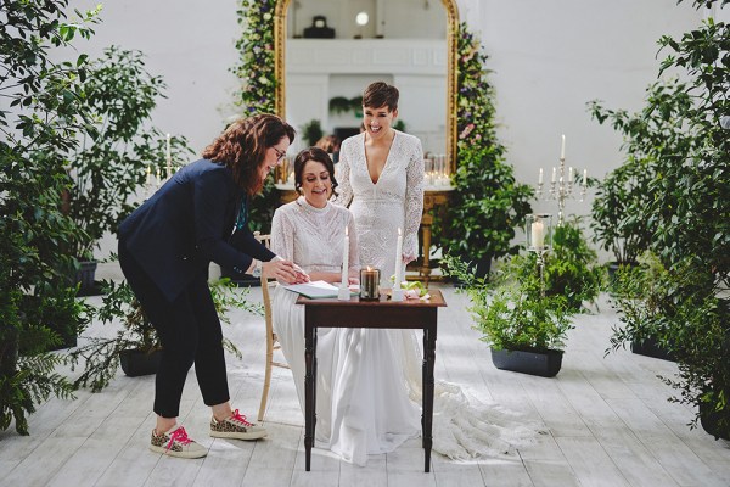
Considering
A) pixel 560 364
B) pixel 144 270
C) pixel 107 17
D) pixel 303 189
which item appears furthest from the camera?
pixel 107 17

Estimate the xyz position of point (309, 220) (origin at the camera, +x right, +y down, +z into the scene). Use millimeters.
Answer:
(-242, -98, 4137)

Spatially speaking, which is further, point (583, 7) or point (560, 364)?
point (583, 7)

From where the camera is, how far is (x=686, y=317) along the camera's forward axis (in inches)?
164

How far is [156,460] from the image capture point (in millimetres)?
3678

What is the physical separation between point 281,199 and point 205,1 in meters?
1.90

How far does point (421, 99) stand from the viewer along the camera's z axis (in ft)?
27.8

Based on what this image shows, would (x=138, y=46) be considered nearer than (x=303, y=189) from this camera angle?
No

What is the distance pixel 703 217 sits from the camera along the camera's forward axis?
13.6ft

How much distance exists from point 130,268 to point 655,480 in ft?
6.93

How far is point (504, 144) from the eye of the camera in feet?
28.3

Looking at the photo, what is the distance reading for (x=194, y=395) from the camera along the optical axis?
184 inches

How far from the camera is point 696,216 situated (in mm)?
4129

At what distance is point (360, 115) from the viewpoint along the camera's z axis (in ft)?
27.4

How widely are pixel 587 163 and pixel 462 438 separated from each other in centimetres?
521

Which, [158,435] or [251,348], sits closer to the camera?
[158,435]

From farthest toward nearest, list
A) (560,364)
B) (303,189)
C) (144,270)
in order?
(560,364)
(303,189)
(144,270)

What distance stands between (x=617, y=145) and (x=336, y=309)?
5827mm

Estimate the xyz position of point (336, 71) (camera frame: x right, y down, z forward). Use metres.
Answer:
(-0.25, -1.52, 8.38)

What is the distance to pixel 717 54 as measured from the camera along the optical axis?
12.6 feet

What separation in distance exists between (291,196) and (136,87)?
189 cm

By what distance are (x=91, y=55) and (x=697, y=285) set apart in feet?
19.5

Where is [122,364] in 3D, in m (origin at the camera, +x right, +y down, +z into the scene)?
(-1.29, 0.64, 5.04)
